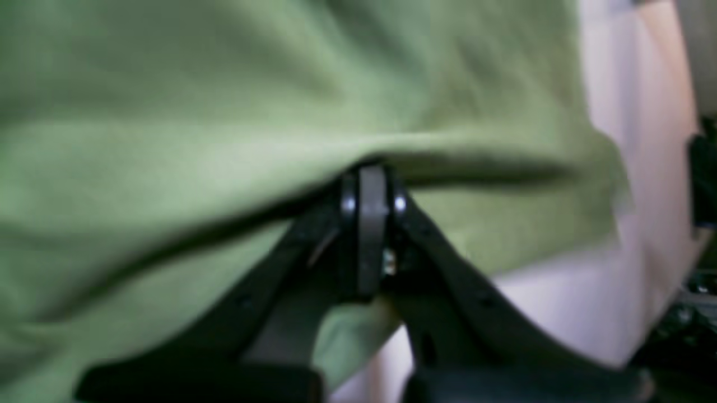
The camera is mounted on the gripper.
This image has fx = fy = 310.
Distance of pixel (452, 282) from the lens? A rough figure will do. 69 millimetres.
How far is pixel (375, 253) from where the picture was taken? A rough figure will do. Pixel (375, 253) sits about 100 millimetres away.
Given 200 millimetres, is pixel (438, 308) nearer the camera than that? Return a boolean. true
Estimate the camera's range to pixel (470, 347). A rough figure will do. 59 millimetres, roughly.
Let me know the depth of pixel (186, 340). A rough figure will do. Approximately 52 millimetres.
